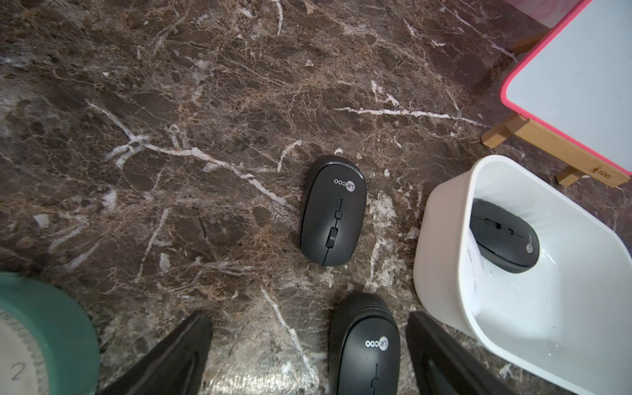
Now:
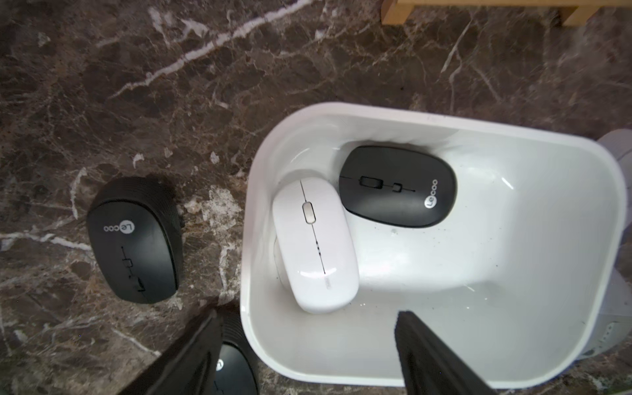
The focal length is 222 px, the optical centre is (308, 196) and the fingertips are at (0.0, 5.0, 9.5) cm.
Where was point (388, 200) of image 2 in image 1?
[503, 239]
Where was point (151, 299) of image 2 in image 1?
[326, 261]
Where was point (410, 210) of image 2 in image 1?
[516, 250]
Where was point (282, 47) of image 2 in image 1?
[434, 131]
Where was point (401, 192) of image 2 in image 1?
[512, 235]
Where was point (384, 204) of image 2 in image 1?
[499, 241]
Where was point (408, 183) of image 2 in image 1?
[516, 230]
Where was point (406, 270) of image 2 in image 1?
[498, 308]
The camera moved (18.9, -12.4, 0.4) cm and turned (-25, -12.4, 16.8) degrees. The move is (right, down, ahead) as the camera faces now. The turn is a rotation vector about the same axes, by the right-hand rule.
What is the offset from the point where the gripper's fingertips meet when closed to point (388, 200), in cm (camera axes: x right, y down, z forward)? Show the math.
In image 1: (503, 239)
Lens distortion: small
With the camera's turn undone = (503, 239) rotated by (25, 12.4, -16.8) degrees = (623, 49)
Disparity in x = 623 - 388 = 235 px
Pixels from centre = 623 - 308 = 315 px
Depth = (focal length * move right - pixels from centre * move ahead) / disparity = (222 * 18.9 - 315 * 0.4) / 235 = (4195.8 - 126) / 235 = 4069.8 / 235 = 17.3 cm
Right of the camera = (x - centre x) * depth / focal length = (388 - 308) * 17.3 / 222 = 6.2 cm
Down from the camera = (y - centre y) * depth / focal length = (200 - 196) * 17.3 / 222 = 0.3 cm
Offset = (right, down, depth) - fingertips = (6.2, 0.3, 17.3) - (0.0, 5.0, 9.5) = (6.2, -4.7, 7.8) cm
Between the fingers? no
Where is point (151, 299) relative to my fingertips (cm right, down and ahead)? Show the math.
In image 1: (326, 261)
Lens distortion: small
With the camera's turn undone = (326, 261) rotated by (25, 12.4, -16.8) degrees = (379, 148)
Disparity in x = 379 - 151 = 228 px
Pixels from centre = 379 - 308 = 71 px
Depth = (focal length * move right - pixels from centre * move ahead) / disparity = (222 * 18.9 - 71 * 0.4) / 228 = (4195.8 - 28.4) / 228 = 4167.4 / 228 = 18.3 cm
Right of the camera ~ -13.0 cm
Down from the camera ~ 8.0 cm
Offset = (right, down, depth) - fingertips = (-13.0, 8.0, 18.3) - (0.0, 5.0, 9.5) = (-13.0, 3.0, 8.8) cm
Between the fingers? no
